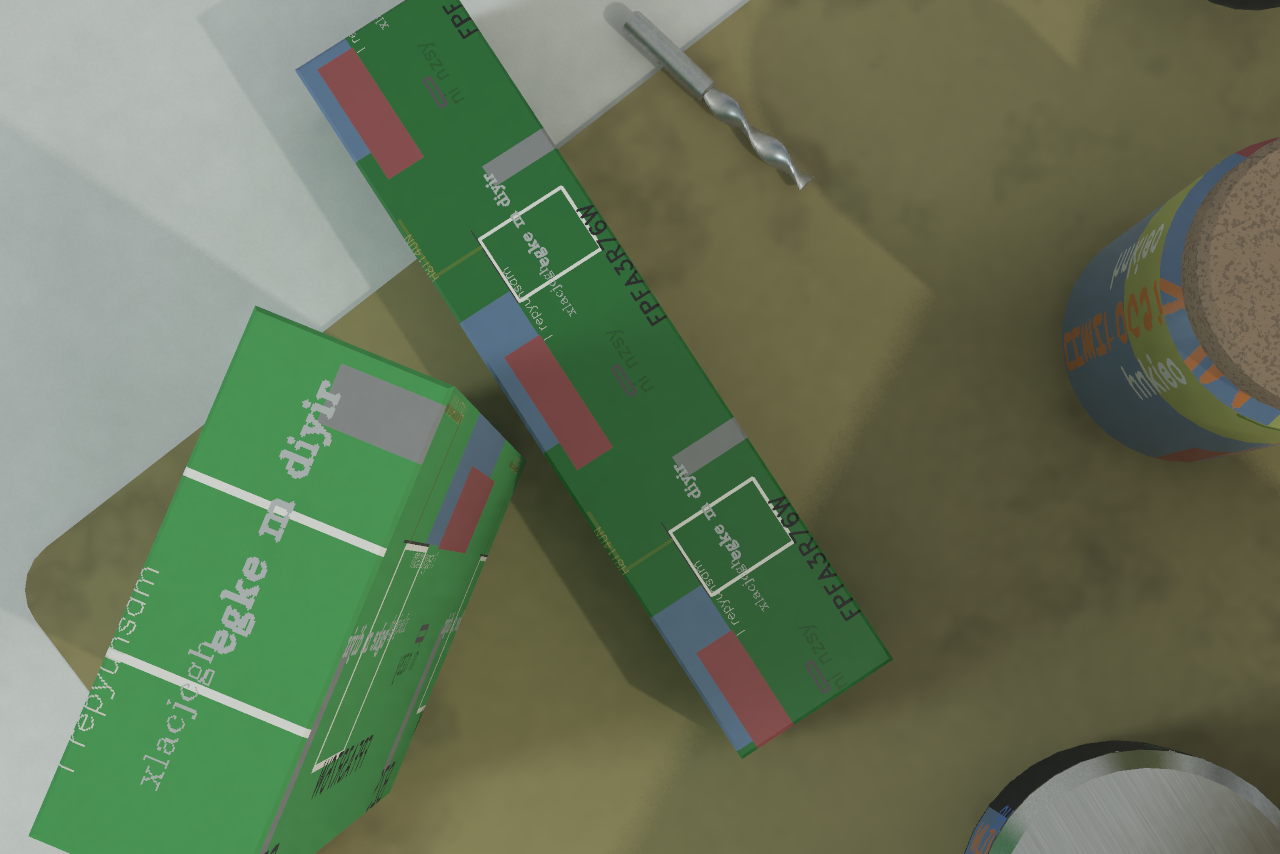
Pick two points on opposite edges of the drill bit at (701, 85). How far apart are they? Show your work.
Actual size: about 6.4 cm
Edge pixels: (628, 18), (806, 183)
Size in the image = sqrt((806 - 628)^2 + (183 - 18)^2) = 243 px
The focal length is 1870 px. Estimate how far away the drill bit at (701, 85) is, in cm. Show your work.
Depth = focal length * actual size / size in the image = 1870 * 6.4 / 243 = 49.3 cm
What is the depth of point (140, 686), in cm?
30.0
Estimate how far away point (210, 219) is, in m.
0.50
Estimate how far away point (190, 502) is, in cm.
30.3
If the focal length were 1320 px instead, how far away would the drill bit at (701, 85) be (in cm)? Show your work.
Depth = focal length * actual size / size in the image = 1320 * 6.4 / 243 = 34.8 cm
